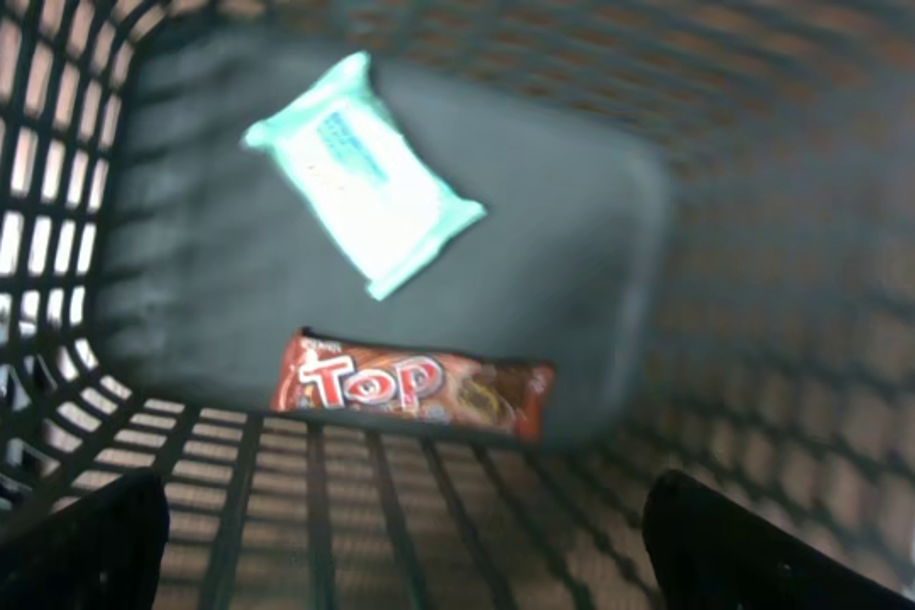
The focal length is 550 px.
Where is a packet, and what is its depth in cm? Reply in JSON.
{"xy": [392, 212], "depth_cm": 33.2}
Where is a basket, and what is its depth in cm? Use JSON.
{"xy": [49, 251], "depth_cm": 27.9}
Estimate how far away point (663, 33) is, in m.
0.24
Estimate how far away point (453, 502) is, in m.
0.27
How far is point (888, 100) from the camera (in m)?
0.23
